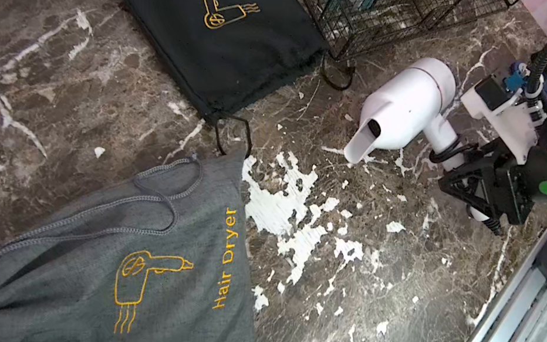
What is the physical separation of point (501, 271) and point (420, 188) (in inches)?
6.17

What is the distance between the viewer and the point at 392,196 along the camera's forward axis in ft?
1.63

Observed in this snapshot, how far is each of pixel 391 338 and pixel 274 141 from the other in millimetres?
254

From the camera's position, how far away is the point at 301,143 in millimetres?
488

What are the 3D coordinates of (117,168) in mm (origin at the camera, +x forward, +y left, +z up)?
(435, 151, 5)

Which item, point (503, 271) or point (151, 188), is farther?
point (503, 271)

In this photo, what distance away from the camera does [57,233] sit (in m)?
0.33

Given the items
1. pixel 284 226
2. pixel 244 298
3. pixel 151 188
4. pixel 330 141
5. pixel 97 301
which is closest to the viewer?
pixel 97 301

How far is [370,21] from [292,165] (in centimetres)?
25.1

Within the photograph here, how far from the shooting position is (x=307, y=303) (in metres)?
0.44

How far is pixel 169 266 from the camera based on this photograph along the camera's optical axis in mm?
364

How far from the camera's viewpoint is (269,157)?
47.4 cm

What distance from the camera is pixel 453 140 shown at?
45.1cm

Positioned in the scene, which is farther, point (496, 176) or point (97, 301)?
point (496, 176)

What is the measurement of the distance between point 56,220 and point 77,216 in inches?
0.53

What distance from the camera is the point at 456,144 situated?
1.485 ft

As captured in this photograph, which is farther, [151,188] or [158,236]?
[151,188]

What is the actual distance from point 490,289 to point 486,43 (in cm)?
38.3

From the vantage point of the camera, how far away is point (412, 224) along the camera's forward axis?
1.615 ft

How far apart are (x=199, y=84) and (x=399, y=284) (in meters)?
0.32

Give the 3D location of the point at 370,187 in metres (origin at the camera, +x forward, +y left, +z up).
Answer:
(0.493, -0.125, -0.020)

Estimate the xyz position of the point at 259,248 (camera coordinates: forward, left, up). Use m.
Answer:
(0.444, 0.011, -0.077)

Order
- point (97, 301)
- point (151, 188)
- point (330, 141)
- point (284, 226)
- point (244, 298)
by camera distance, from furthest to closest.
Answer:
1. point (330, 141)
2. point (284, 226)
3. point (244, 298)
4. point (151, 188)
5. point (97, 301)
